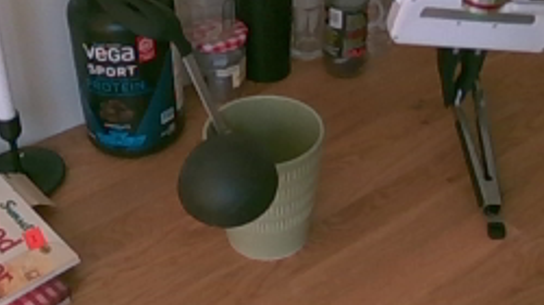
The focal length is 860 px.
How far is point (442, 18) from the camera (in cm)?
101.0
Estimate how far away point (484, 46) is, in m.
1.033
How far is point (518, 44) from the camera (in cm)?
103.2
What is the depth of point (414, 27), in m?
1.013
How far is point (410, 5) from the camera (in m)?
0.996
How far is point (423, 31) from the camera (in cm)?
101.7
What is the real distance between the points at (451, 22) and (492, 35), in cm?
5.6
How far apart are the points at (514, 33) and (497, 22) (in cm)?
2.8
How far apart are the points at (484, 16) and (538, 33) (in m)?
0.073
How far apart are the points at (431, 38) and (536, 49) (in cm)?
13.1
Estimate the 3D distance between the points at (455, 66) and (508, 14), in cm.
9.3
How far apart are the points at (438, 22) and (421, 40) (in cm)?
3.0
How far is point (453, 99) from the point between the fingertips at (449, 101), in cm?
0.8
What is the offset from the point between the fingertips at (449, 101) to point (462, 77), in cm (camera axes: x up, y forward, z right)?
3.2, -3.5, 0.9
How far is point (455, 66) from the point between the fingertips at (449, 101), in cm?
6.4
